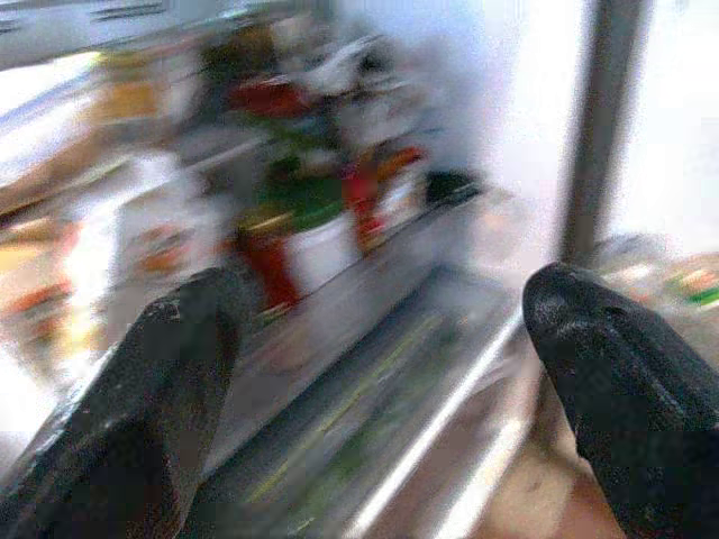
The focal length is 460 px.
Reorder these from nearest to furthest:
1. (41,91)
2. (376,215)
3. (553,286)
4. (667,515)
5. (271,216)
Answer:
(667,515) < (553,286) < (41,91) < (271,216) < (376,215)

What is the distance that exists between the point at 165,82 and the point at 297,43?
13.7 cm

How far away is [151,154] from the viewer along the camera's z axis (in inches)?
11.35

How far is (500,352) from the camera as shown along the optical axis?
1.651 ft

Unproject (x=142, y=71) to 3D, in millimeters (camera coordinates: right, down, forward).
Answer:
(-170, -151, 352)

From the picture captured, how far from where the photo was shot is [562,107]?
1.465 feet

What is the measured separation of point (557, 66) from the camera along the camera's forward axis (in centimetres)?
43.4

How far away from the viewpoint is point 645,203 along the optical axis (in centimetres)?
43.1

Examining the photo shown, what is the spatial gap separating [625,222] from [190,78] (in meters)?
0.445

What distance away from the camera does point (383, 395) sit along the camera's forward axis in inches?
18.34

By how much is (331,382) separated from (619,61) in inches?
15.57

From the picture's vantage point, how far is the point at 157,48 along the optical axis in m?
0.386

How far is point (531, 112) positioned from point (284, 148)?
0.253 meters

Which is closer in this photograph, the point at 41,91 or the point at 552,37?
the point at 41,91

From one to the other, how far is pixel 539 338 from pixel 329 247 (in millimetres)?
345

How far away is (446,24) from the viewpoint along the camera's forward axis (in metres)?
0.471

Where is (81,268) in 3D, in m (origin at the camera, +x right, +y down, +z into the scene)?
(-0.168, 0.001, 0.274)

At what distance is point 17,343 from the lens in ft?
1.016

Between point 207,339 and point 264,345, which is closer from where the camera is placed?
point 207,339

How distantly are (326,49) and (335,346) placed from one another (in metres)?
0.307

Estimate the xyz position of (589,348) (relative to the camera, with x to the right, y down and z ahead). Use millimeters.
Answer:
(37, 13, 77)

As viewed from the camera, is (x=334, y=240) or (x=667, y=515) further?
(x=334, y=240)

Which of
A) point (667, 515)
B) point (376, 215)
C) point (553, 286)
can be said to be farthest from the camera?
point (376, 215)
